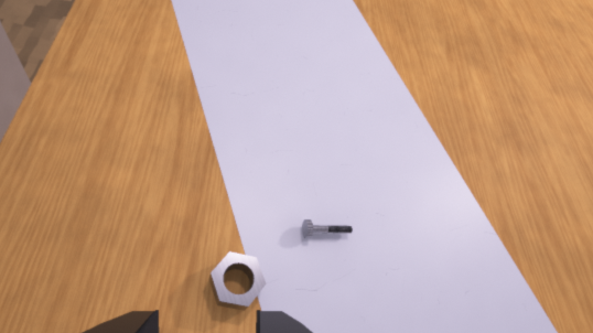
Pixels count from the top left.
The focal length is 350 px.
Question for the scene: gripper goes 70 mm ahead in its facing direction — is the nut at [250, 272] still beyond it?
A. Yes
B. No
A
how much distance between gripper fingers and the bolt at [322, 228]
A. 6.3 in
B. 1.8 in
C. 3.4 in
A
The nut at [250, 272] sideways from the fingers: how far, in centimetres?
right 1.0 cm
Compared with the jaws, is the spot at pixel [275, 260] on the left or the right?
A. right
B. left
A
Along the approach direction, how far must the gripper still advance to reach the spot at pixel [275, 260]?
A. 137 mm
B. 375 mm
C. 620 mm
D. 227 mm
A
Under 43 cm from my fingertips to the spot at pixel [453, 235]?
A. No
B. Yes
B
